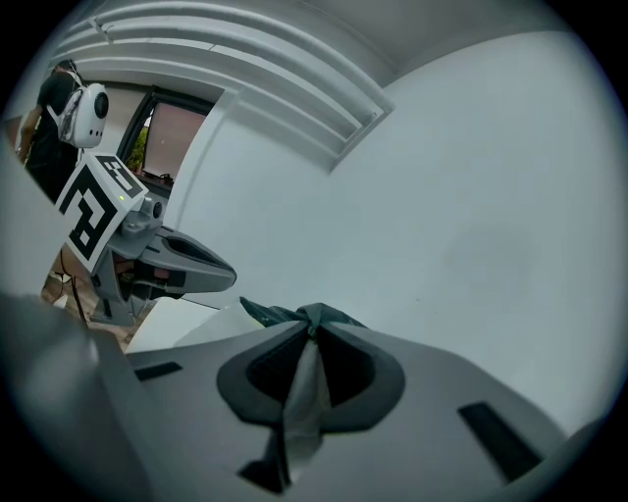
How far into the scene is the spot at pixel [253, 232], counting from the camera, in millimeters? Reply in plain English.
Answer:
Maybe 979 mm.
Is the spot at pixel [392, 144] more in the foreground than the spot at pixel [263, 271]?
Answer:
Yes.
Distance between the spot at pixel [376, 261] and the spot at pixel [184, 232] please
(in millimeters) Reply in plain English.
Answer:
approx 1147 mm
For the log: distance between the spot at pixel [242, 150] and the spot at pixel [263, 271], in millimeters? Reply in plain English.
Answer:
I'd say 858 mm.
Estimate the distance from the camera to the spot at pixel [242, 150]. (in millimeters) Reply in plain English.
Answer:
789 mm from the camera.
